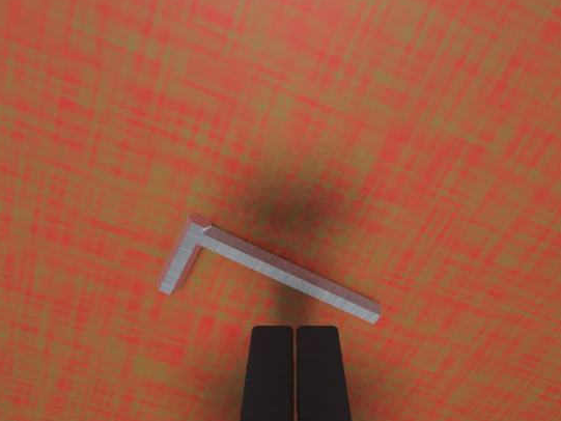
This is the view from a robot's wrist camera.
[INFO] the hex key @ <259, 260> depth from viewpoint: 138 millimetres
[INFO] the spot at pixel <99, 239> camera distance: 144 millimetres
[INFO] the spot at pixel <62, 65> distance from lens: 120 millimetres
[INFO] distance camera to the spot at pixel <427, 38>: 115 millimetres
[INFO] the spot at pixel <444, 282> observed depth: 150 millimetres
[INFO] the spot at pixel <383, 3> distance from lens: 112 millimetres
